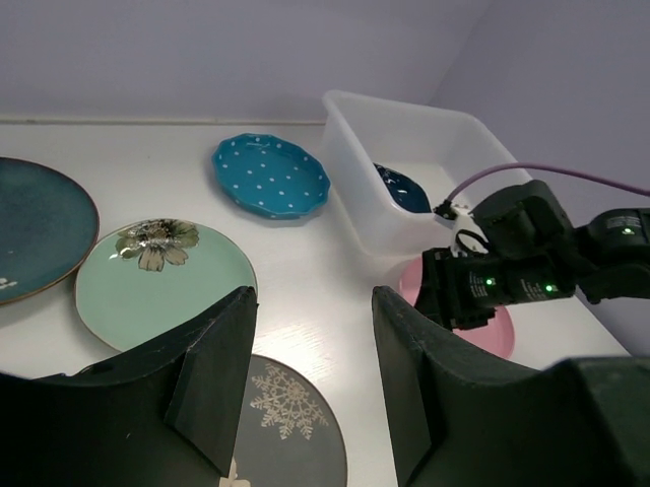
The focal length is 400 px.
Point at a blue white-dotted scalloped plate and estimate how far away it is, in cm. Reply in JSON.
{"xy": [269, 177], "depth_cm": 66.9}
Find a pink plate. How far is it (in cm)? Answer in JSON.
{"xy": [495, 337], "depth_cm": 61.0}
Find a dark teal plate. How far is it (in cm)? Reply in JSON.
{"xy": [48, 213], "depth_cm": 46.3}
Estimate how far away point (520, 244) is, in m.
0.37
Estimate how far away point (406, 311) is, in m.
0.11
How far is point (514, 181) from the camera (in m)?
0.77
